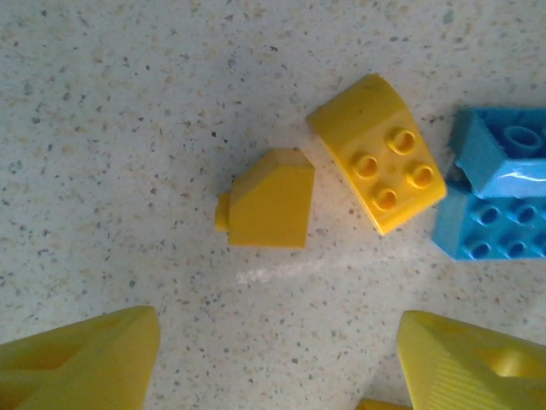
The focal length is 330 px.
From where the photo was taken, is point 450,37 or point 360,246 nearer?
point 450,37

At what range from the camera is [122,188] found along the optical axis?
0.470 ft

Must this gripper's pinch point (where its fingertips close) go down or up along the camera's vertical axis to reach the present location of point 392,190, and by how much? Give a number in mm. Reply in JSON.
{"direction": "up", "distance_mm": 40}

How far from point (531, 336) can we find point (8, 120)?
28.3 cm

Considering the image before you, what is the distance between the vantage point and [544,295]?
0.591 ft

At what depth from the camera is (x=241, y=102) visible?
134 mm

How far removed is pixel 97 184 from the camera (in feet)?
0.466

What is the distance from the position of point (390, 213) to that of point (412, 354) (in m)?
0.065

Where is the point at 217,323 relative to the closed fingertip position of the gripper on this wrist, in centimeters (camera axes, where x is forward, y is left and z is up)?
(7.9, 3.0, -2.7)

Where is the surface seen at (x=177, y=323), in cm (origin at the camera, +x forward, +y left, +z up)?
(17.0, 4.9, -6.1)

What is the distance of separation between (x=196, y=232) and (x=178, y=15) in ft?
0.290

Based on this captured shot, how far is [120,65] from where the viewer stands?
12.6 cm

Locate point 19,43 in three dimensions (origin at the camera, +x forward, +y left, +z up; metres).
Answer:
(0.121, 0.094, 0.060)

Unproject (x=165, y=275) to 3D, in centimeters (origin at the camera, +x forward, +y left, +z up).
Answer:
(16.0, 5.2, -3.4)

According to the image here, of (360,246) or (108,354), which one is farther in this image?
(360,246)

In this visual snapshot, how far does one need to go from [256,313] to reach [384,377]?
0.295 ft

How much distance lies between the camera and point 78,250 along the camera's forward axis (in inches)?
5.99

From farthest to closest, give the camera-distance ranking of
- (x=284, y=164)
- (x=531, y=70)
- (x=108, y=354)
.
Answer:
(x=531, y=70), (x=284, y=164), (x=108, y=354)

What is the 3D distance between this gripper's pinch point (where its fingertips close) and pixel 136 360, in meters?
0.037

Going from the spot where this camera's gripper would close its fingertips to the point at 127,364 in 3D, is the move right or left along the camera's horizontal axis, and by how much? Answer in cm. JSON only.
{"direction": "left", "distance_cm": 3.5}

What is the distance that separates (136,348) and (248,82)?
101mm

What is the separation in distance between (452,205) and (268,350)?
0.119m

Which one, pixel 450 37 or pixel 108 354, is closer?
pixel 108 354

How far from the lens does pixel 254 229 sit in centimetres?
12.0

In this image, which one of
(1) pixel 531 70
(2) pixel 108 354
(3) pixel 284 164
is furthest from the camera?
(1) pixel 531 70

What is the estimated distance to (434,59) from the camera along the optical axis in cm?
13.3

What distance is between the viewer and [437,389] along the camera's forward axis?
2.81 inches
